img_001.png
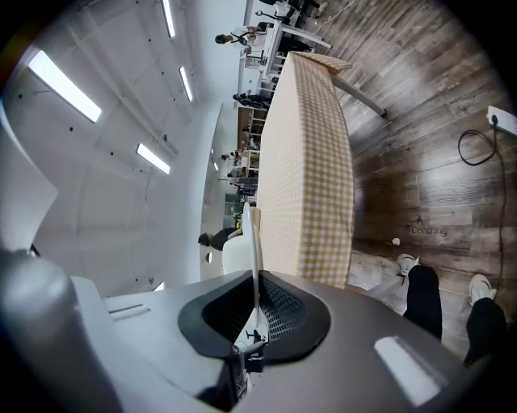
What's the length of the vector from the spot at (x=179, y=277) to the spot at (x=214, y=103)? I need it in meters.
6.38 meters.
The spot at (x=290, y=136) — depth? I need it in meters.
0.36 meters.
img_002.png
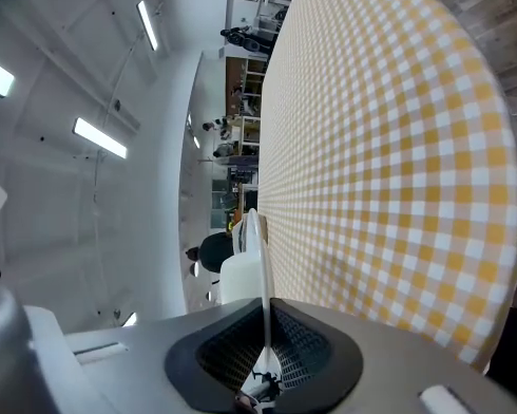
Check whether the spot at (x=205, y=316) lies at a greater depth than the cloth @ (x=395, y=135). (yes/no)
No.
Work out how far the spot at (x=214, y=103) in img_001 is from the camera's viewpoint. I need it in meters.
3.68 meters.
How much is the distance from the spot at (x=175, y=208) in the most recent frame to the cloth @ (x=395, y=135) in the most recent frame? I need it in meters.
3.81 meters.
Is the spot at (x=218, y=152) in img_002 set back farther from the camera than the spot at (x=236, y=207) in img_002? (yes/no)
Yes.
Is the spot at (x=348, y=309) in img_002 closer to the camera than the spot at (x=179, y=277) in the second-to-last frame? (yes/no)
Yes.
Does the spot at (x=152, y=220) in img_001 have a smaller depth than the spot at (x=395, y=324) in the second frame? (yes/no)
No.
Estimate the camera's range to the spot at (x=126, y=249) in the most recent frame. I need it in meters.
2.95 meters.
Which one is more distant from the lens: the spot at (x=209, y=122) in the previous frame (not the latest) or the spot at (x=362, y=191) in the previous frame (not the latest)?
The spot at (x=209, y=122) in the previous frame (not the latest).
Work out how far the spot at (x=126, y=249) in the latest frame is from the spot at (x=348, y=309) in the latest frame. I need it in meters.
4.24 meters.
